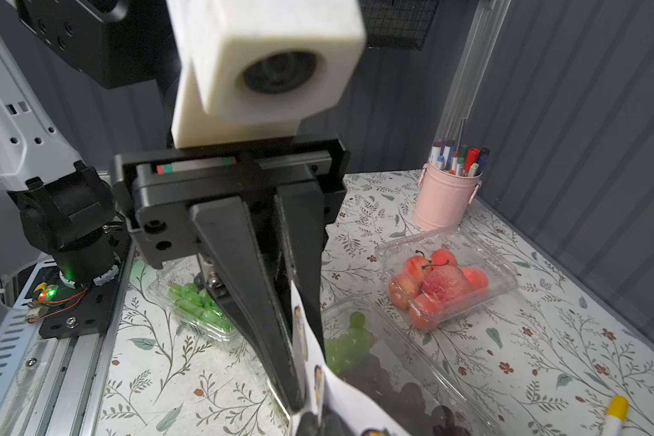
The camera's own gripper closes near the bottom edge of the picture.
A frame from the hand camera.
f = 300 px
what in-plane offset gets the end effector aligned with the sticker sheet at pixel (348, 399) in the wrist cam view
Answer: Move the gripper 0.007 m right and 0.011 m up.
